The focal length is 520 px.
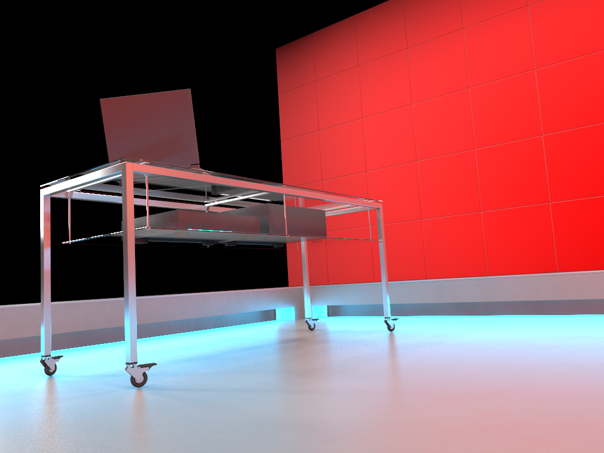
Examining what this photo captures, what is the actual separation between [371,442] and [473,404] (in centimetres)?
33

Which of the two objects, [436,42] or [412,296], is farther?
[436,42]

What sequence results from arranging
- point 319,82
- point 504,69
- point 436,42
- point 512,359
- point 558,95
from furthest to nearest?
point 319,82 → point 436,42 → point 504,69 → point 558,95 → point 512,359

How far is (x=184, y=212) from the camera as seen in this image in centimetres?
194

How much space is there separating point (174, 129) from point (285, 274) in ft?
11.4

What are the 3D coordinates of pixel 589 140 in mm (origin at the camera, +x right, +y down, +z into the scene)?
(1993, -595, 3626)

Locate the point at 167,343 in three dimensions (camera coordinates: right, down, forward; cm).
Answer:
(-72, 62, 279)

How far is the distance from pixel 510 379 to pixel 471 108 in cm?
322

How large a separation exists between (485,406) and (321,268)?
3.92 meters

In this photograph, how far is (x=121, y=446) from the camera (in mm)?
958

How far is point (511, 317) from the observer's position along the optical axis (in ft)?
10.3

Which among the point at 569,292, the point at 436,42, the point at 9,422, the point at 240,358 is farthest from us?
the point at 436,42

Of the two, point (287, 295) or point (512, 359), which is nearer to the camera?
point (512, 359)

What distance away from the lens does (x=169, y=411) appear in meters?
1.21

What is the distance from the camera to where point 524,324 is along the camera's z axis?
2723mm

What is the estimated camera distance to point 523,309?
3.27 m

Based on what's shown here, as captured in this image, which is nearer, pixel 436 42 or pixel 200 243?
pixel 200 243

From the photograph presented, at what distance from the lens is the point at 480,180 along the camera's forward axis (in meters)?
4.09

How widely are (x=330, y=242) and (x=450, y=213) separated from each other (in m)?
1.88

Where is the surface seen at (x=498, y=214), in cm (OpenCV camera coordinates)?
(150, -9, 399)

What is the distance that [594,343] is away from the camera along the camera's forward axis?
1.89 m

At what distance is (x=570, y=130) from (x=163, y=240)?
3.04 m

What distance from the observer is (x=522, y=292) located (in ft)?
10.1
